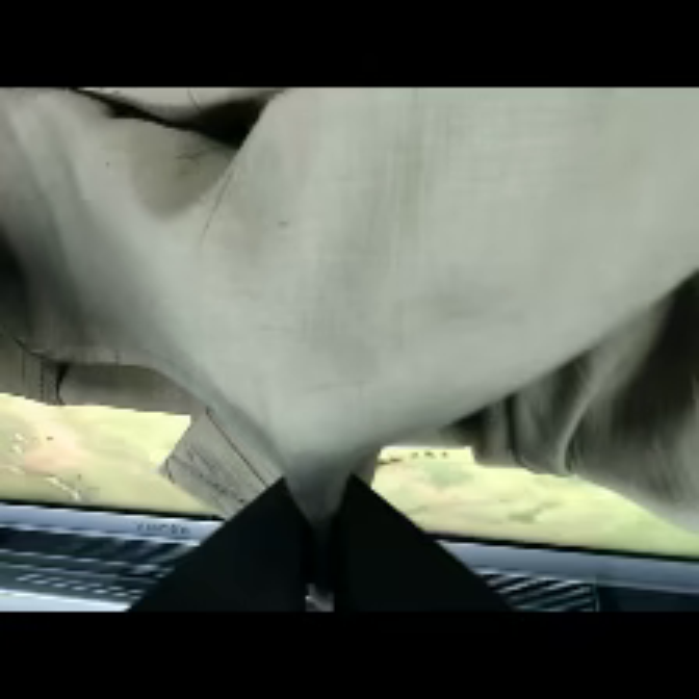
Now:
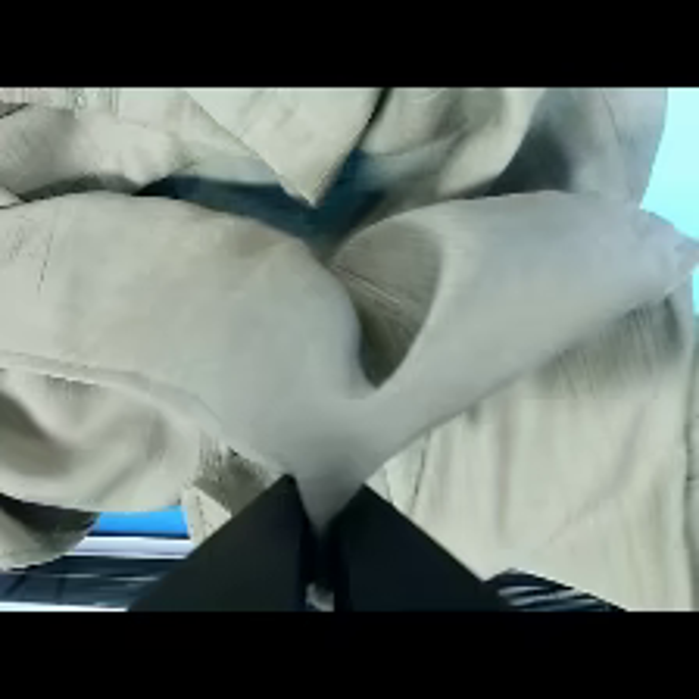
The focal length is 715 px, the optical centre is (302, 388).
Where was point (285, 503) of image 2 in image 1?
on the gripper
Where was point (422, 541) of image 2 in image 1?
on the gripper
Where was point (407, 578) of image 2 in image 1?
on the gripper
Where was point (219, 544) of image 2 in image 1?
on the gripper
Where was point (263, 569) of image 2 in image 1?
on the gripper
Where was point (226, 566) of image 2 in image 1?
on the gripper
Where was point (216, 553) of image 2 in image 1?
on the gripper
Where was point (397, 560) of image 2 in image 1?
on the gripper
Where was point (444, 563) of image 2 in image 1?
on the gripper
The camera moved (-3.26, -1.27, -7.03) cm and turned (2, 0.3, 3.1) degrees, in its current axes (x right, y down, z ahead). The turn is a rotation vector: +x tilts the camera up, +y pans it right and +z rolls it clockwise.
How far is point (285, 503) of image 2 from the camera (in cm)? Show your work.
Match in image 1: it moves with the camera, so can't triangulate
Depth by eye ≈ 13.6 cm
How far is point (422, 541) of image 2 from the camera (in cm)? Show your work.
Match in image 1: it moves with the camera, so can't triangulate
Depth by eye ≈ 12.2 cm
